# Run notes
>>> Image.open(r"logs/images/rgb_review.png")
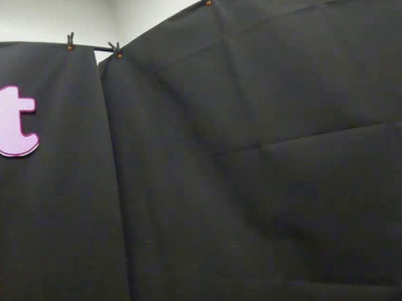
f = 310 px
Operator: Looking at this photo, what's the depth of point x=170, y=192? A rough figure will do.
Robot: 459 millimeters
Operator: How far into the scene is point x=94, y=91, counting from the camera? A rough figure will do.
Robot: 526 millimeters
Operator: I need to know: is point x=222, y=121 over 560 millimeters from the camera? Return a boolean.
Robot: false
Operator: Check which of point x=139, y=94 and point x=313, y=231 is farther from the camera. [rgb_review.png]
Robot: point x=139, y=94
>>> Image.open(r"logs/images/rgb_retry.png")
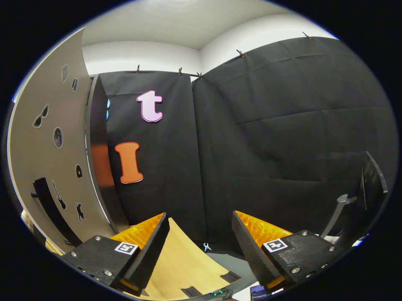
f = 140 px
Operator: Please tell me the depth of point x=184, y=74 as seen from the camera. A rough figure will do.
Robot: 502 millimeters
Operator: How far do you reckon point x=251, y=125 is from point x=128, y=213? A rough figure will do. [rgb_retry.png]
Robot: 522 millimeters
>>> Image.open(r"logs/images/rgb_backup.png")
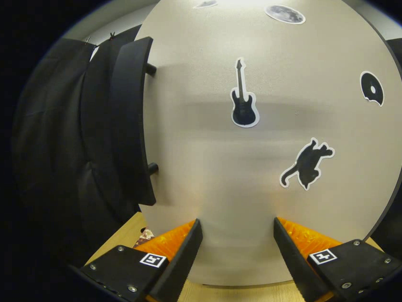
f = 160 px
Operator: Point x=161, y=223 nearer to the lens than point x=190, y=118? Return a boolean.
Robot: false
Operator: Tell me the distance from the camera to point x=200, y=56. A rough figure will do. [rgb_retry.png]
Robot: 812 millimeters
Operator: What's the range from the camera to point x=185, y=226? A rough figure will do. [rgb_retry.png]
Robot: 499 millimeters
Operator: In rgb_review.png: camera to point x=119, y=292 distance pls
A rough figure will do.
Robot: 456 millimeters
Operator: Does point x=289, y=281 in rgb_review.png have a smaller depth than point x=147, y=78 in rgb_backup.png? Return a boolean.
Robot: false
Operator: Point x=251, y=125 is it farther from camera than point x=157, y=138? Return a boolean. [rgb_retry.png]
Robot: false
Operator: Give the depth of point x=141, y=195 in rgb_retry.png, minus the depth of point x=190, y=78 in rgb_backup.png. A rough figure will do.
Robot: 283 millimeters
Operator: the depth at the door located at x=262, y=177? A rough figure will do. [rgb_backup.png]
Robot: 121 millimeters
